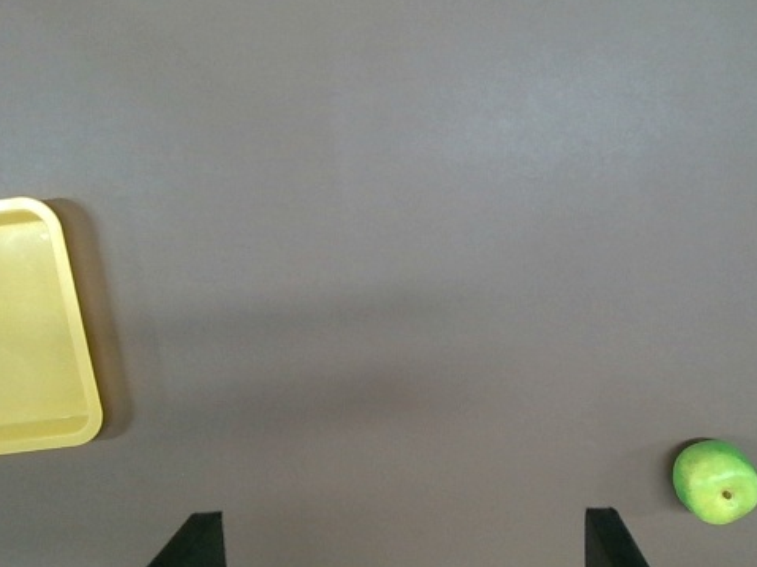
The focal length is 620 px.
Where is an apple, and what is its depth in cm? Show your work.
Position in the image: (716, 483)
Edges: (687, 509), (742, 455)
Span in pixels = √((742 − 687)² + (509 − 455)²) = 77 px
Actual span ≈ 7.8 cm
Distance = focal length × actual span / span in pixels = 620 × 7.8 / 77 = 62.8 cm
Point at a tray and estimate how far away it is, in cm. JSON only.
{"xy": [7, 328], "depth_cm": 66.0}
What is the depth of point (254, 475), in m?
0.685
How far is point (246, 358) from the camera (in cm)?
66.1
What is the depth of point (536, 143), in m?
0.615
